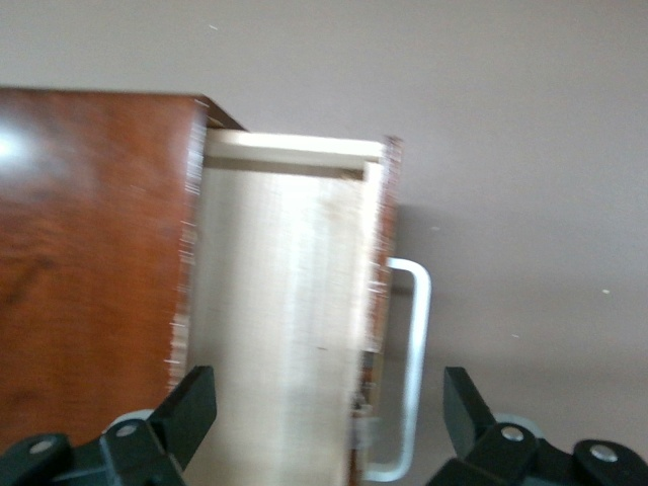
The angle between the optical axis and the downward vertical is 8°.
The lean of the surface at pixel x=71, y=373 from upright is 89°.
